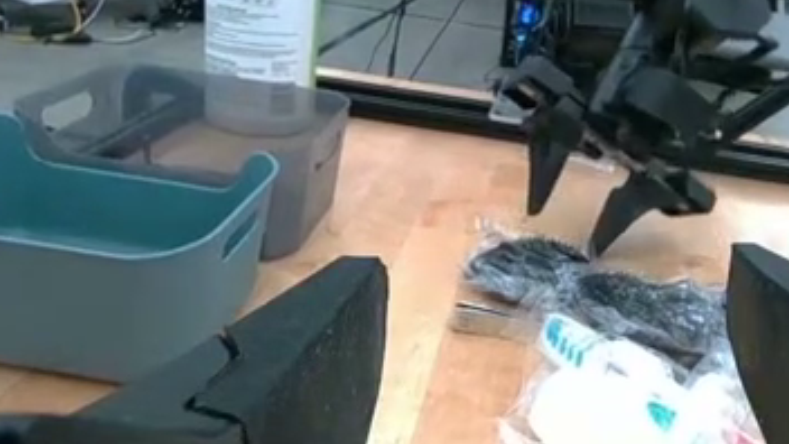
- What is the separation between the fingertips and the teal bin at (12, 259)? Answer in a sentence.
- The teal bin at (12, 259) sits 29.2 centimetres from the gripper's fingertips.
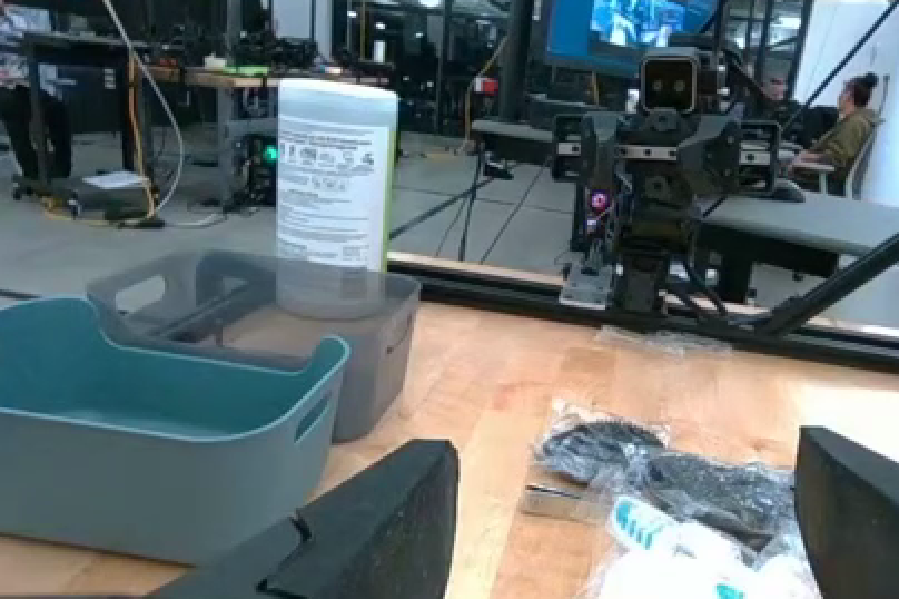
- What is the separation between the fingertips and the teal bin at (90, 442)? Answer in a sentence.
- The teal bin at (90, 442) sits 29.0 centimetres from the gripper's fingertips.
